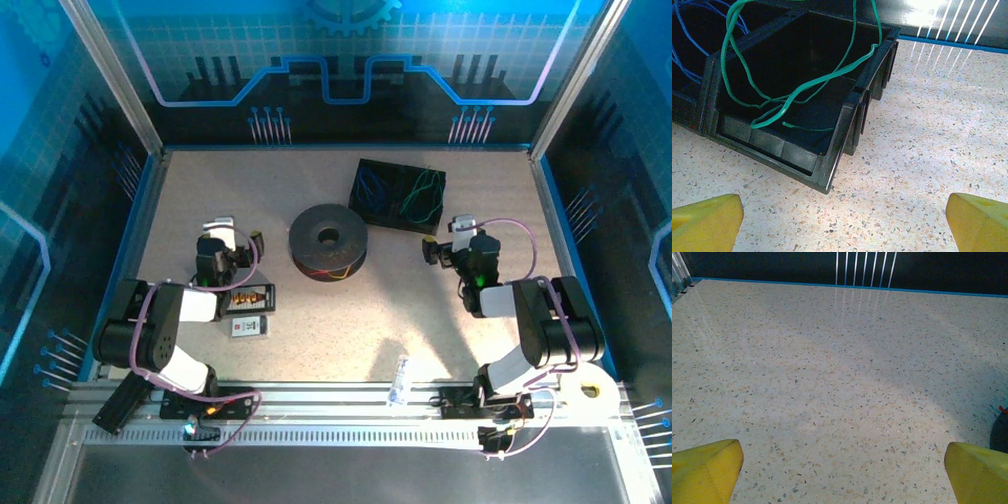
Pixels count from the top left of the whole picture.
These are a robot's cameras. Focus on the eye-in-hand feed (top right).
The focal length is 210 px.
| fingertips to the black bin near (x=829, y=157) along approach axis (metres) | 0.049 |
